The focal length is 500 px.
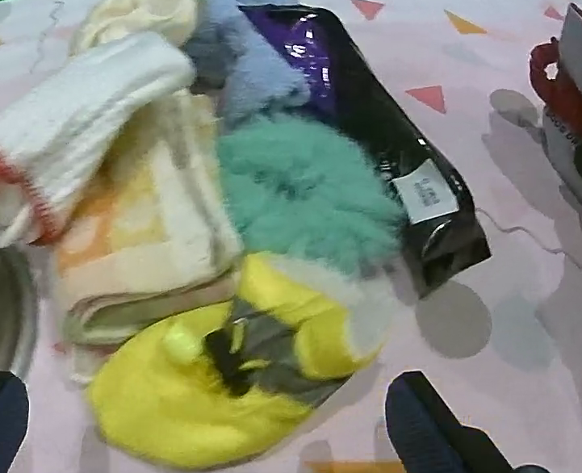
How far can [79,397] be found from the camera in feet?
0.50

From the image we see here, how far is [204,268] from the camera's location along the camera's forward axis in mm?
149

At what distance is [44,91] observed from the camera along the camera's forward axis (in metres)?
0.14

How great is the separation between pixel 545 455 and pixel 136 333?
15.3 centimetres

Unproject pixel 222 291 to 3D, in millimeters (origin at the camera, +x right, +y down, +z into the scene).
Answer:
(-22, 18, 158)

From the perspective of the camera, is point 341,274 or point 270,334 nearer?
point 270,334

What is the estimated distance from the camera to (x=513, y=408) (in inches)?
6.40

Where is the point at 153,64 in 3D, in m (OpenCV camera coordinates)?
(-0.042, -0.055, 0.147)

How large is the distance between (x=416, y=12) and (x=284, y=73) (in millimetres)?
178

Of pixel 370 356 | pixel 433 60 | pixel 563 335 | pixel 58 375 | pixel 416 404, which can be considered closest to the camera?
pixel 416 404

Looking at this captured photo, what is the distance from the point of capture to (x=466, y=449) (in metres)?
0.08

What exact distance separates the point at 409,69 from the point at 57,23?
23.7cm

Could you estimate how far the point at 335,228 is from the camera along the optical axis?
0.578 feet

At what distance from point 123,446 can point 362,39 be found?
266 mm

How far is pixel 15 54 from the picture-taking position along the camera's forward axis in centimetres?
27.5

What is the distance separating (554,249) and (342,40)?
135 mm

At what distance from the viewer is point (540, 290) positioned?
195 mm

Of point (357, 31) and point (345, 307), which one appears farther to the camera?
point (357, 31)

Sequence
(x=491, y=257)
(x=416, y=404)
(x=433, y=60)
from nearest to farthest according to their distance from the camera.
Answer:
(x=416, y=404) → (x=491, y=257) → (x=433, y=60)

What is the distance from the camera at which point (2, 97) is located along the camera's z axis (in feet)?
0.81

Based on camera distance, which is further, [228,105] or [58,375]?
[228,105]

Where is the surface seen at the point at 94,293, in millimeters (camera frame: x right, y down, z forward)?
(-58, 17, 139)

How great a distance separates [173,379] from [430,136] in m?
0.18
